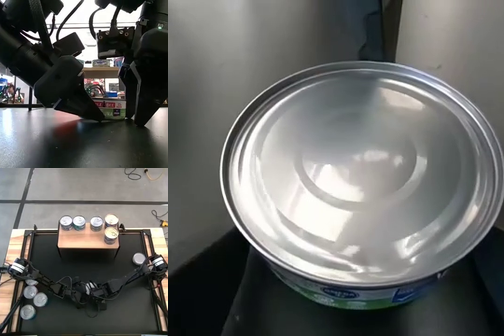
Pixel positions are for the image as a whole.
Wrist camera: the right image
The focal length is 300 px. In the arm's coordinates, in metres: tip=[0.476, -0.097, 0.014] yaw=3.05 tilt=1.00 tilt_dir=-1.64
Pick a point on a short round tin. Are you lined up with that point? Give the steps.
Short round tin: at (364, 182)
Where the gripper would land if it went straight down: (360, 223)
Error right in the image: about 0.001 m
Error up in the image: about 0.006 m
Image right, in the arm's axes = (cos(yaw), sin(yaw)) = (cos(3.05), sin(3.05)) = (-0.996, 0.091)
Image up, in the arm's axes = (-sin(yaw), cos(yaw)) = (-0.091, -0.996)
Move = error right * image right + error up * image up = 0.001 * (-0.996, 0.091) + 0.006 * (-0.091, -0.996) = (-0.002, -0.006) m
Target = tip + move = (0.476, -0.097) + (-0.002, -0.006) = (0.474, -0.103) m
Length of the move = sqrt((-0.002)^2 + (-0.006)^2) = 0.006 m
Lined up (within 0.02 m)? 0.006 < 0.02, so yes
